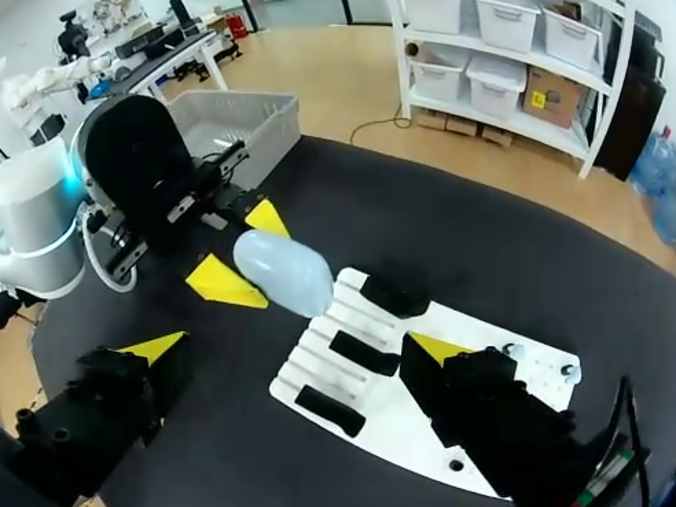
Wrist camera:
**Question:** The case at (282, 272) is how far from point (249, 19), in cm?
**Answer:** 474.1

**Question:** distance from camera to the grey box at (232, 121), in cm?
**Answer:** 51.9

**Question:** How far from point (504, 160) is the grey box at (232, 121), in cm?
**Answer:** 139.5

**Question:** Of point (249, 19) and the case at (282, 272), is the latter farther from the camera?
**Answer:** no

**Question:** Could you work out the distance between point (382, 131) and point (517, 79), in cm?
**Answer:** 85.6

